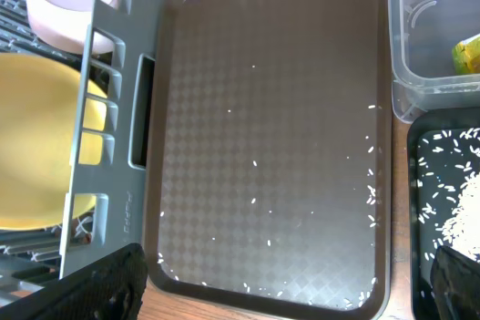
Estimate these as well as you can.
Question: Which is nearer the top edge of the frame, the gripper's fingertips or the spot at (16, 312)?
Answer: the gripper's fingertips

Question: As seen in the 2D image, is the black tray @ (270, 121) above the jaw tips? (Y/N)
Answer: Y

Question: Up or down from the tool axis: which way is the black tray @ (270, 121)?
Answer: down

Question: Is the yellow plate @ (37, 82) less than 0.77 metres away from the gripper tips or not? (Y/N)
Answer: Y

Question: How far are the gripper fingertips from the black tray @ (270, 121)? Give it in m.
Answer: 0.258 metres

